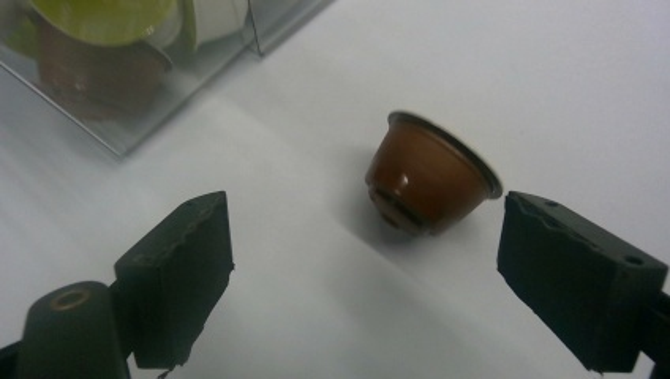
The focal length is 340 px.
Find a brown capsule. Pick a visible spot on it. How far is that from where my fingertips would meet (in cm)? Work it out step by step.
Where the fingertips would meet: pixel (361, 215), depth ≈ 11.2 cm
Brown capsule: pixel (432, 180), depth ≈ 11.7 cm
Ahead = object depth - fingertip depth = 11.7 - 11.2 = 0.5 cm
Right of the fingertips ≈ 2.4 cm
Down from the fingertips ≈ -1.1 cm
Distance = √(ahead² + right² + down²) = √(0.5² + 2.4² + (-1.1)²) = 2.7 cm
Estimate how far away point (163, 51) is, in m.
0.15
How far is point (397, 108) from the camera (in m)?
0.18
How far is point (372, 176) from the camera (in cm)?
13.3
